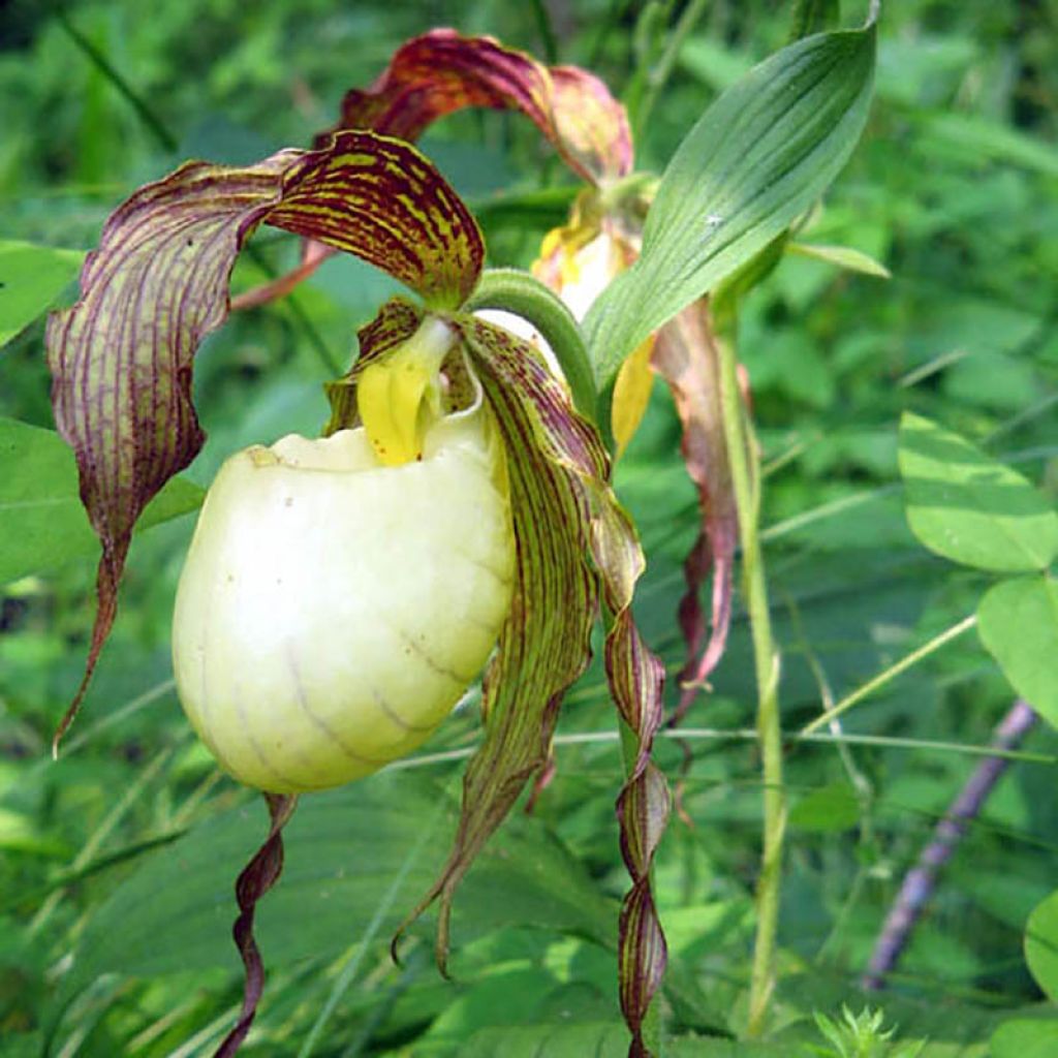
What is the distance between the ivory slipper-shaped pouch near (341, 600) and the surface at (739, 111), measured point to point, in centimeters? Approximately 7.9 centimetres.
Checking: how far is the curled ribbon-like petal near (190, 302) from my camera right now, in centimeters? 25.2 centimetres.
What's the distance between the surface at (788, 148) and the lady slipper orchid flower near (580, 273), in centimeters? Roughly 9.8 centimetres in a straight line.
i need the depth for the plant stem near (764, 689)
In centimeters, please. I'd estimate 31.7 centimetres.
